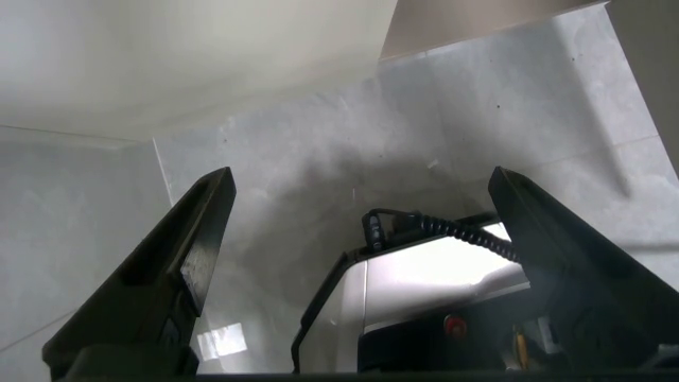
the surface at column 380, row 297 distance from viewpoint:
45.0 cm
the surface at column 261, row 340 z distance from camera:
71.3 cm
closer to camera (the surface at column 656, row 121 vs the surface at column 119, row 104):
The surface at column 119, row 104
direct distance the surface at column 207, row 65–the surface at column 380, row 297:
33.7 cm
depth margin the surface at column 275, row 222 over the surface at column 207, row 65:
40.1 cm
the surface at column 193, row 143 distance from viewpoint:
68.1 cm
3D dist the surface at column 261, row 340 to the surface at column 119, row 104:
54.9 cm
